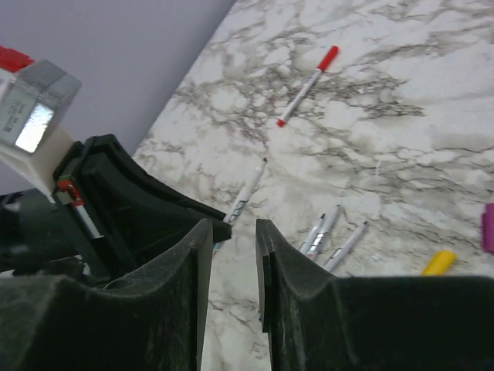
In 3D, how far are the fingertips from the pen at 333,50?
A) 0.38 m
B) 0.93 m
C) 0.60 m
=> A
how far ahead of the gripper tips is the yellow cap at 443,259 along its axis
Roughly is fine.
=> 0.03 m
Please tell me the depth of the red cap at 14,61 as seen from the camera.
A) 0.16 m
B) 0.28 m
C) 0.90 m
D) 0.50 m
=> A
what sideways move puts the gripper in line with the yellow cap at 443,259?
A) left: 0.17 m
B) right: 0.17 m
=> B
Q: lateral offset of the red cap at 14,61 from the end effector's fingertips.
A) right: 0.11 m
B) left: 0.11 m
=> B
